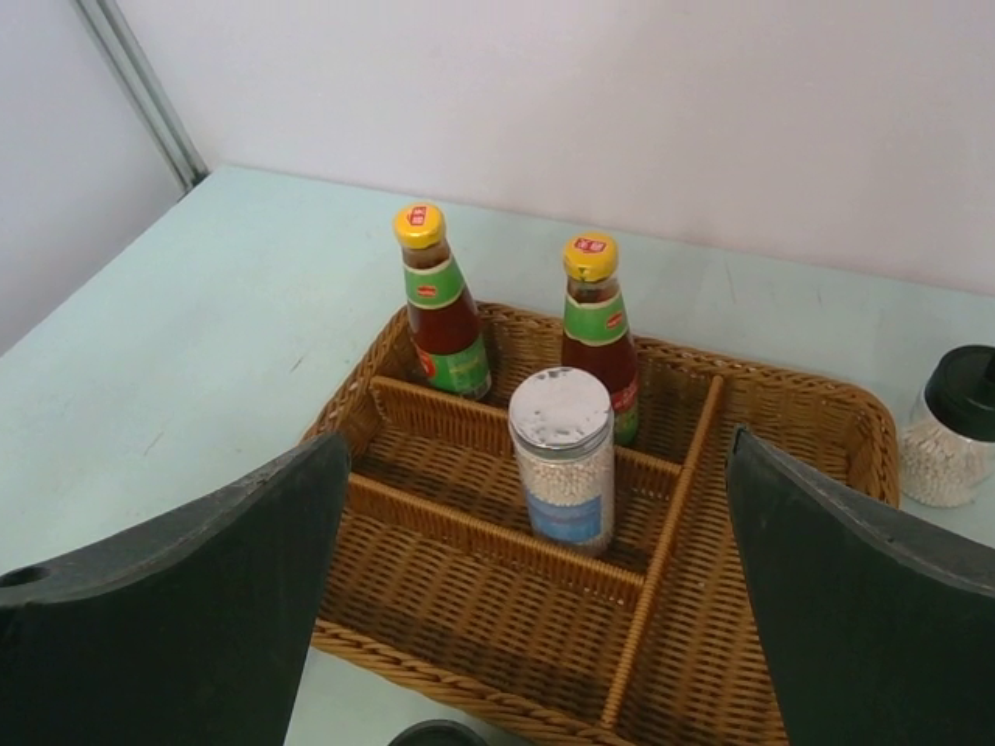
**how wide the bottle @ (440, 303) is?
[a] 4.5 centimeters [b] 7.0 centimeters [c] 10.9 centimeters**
[a] 4.5 centimeters

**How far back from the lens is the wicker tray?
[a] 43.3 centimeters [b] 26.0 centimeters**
[a] 43.3 centimeters

